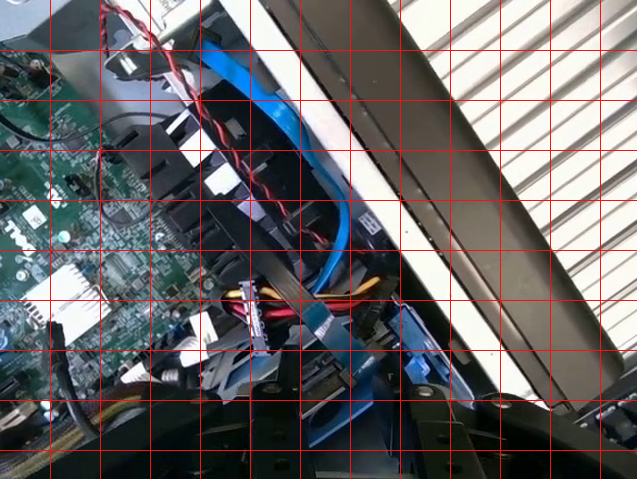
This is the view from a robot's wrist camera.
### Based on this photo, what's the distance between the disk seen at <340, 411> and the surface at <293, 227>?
93 mm

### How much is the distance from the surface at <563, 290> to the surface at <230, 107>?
165 mm

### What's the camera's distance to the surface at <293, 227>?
210 mm

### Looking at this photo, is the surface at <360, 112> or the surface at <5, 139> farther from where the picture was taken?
the surface at <5, 139>

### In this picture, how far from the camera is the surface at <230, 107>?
208 mm

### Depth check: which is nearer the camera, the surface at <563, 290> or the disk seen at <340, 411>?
the surface at <563, 290>

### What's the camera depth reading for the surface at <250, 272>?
228 mm

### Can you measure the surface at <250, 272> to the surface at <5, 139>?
203 mm

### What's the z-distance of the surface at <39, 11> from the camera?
199 mm

